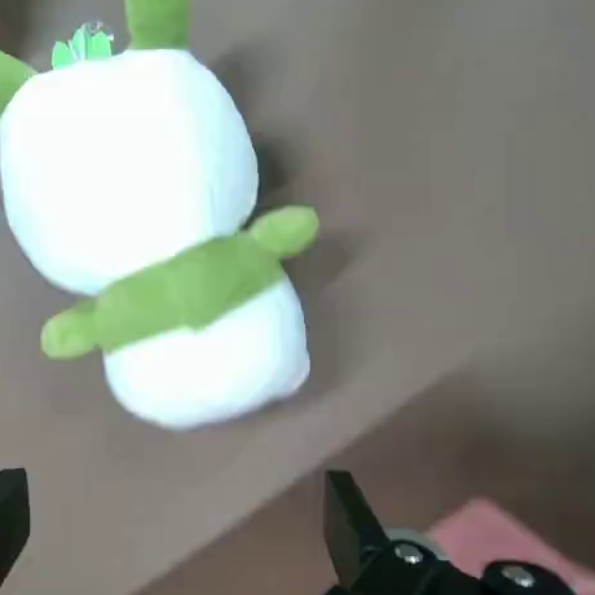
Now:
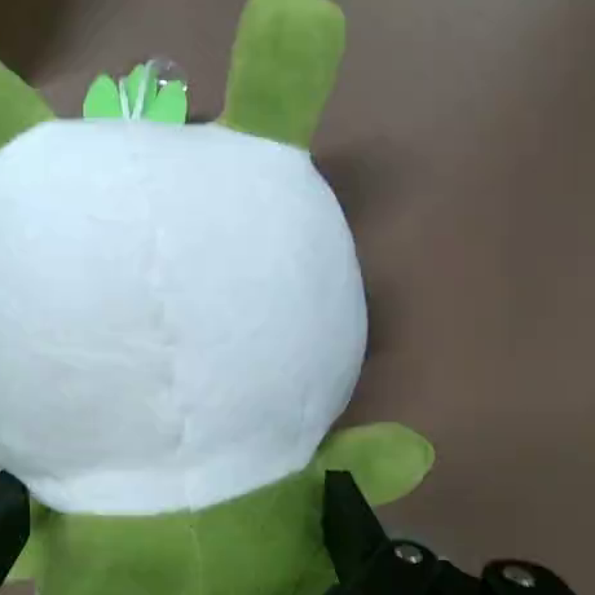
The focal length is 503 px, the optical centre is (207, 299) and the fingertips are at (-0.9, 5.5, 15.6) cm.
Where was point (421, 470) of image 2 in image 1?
[312, 228]
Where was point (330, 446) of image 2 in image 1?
[251, 227]
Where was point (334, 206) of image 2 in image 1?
[211, 78]
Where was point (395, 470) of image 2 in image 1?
[290, 227]
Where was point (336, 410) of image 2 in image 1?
[246, 202]
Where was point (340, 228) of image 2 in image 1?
[218, 90]
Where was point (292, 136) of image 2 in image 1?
[172, 42]
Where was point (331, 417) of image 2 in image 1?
[244, 206]
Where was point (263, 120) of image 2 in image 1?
[153, 38]
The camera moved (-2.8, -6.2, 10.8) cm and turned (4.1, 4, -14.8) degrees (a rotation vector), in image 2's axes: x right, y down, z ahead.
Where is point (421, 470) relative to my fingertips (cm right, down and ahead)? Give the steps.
Same point in image 1: (312, 228)
Lens distortion: small
With the camera's turn undone = (312, 228) rotated by (-4.1, -4, 14.8) degrees = (285, 289)
Shift in y = 289 - 470 = -181 px
Pixels from centre = 289 - 299 = -10 px
Depth = (focal length * move down - pixels from centre * move ahead) / shift = (503 * (-6.2) - (-10) * 10.8) / (-181) = (-3118.6 - (-108)) / (-181) = -3010.6 / (-181) = 16.6 cm
Right of the camera = (x - centre x) * depth / focal length = (421 - 207) * 16.6 / 503 = 7.1 cm
Down from the camera = (y - centre y) * depth / focal length = (470 - 299) * 16.6 / 503 = 5.6 cm
Offset = (right, down, depth) - fingertips = (7.1, 5.6, 16.6) - (-0.9, 5.5, 15.6) = (8.0, 0.1, 1.0) cm
Would closing now pinch that exact spot? no
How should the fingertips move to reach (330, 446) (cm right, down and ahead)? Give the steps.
Same point in image 1: (251, 227)
Lens distortion: small
With the camera's turn undone = (251, 227) rotated by (-4.1, -4, 14.8) degrees = (228, 272)
Shift in y = 272 - 446 = -174 px
Pixels from centre = 272 - 299 = -27 px
Depth = (focal length * move down - pixels from centre * move ahead) / shift = (503 * (-6.2) - (-27) * 10.8) / (-174) = (-3118.6 - (-291.6)) / (-174) = -2827 / (-174) = 16.2 cm
Right of the camera = (x - centre x) * depth / focal length = (330 - 207) * 16.2 / 503 = 4.0 cm
Down from the camera = (y - centre y) * depth / focal length = (446 - 299) * 16.2 / 503 = 4.7 cm
Offset = (right, down, depth) - fingertips = (4.0, 4.7, 16.2) - (-0.9, 5.5, 15.6) = (4.9, -0.8, 0.6) cm
Would closing now pinch that exact spot? maybe
